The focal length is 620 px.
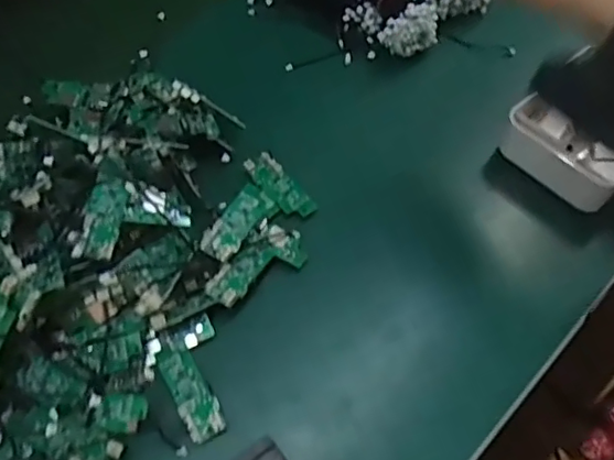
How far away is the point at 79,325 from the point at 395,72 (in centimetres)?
35.2

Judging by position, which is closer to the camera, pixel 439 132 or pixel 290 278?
pixel 290 278

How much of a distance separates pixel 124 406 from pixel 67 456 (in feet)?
0.140

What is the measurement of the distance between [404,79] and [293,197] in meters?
0.170

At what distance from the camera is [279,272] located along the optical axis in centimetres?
47.0

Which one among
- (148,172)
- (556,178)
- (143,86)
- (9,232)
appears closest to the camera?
(9,232)

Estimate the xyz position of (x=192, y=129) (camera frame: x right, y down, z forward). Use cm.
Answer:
(-9.1, -8.0, 49.5)

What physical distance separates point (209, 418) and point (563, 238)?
1.024 feet

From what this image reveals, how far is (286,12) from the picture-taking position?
0.611 m

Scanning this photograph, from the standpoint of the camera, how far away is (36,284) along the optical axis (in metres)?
0.378

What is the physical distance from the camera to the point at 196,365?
429mm

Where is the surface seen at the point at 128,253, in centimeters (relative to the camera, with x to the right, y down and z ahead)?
(-12.5, 1.7, 43.7)

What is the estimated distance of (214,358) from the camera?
1.435 ft

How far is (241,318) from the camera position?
17.79 inches

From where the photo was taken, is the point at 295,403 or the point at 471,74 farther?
the point at 471,74

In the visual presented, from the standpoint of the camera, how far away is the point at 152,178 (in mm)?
449

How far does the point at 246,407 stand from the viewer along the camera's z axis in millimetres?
420

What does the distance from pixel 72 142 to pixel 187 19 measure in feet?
0.698

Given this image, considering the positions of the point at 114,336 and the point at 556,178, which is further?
the point at 556,178

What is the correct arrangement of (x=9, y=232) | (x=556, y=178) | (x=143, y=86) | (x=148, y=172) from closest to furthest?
(x=9, y=232)
(x=148, y=172)
(x=556, y=178)
(x=143, y=86)

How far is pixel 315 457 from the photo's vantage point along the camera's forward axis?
39.9cm

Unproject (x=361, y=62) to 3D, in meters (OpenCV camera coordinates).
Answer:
(0.050, -0.155, 0.576)

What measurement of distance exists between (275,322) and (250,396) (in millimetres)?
55
